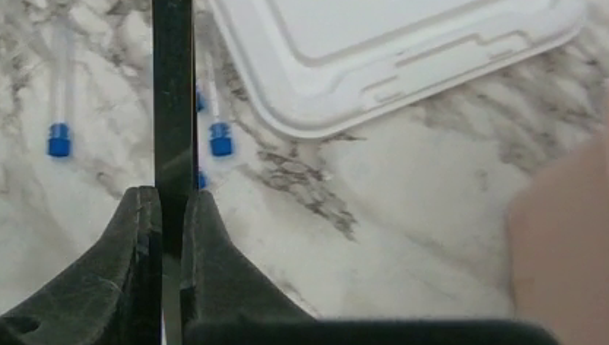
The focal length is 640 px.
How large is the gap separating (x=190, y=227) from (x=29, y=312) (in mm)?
41

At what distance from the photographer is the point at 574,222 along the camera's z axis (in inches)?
11.22

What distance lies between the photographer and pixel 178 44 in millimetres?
132

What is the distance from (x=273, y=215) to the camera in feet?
1.167

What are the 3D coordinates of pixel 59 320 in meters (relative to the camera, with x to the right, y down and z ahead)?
(-0.029, 0.017, 0.072)

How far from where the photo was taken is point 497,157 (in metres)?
0.386

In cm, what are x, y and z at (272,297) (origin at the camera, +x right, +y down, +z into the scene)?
(-0.4, 1.6, 8.5)

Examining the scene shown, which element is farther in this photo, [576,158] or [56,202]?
[56,202]

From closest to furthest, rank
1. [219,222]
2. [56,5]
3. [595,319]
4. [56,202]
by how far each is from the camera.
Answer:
[219,222] < [595,319] < [56,202] < [56,5]

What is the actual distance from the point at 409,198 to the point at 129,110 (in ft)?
0.546

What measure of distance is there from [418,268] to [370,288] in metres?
0.029

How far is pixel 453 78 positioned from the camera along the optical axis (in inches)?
15.01

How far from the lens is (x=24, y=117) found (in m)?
0.344

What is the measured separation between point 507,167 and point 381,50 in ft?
0.319

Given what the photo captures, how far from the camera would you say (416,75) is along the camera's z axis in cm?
37.4

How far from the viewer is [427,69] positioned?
37.6 cm

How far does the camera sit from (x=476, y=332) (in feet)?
0.118

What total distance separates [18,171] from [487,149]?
26.8 cm

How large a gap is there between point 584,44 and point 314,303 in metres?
0.230

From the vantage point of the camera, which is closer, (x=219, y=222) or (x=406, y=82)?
(x=219, y=222)

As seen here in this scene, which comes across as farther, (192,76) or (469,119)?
(469,119)

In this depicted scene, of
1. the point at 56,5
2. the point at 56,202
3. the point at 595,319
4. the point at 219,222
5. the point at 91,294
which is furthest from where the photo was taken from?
the point at 56,5

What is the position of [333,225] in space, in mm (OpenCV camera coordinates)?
(15, 29, 361)
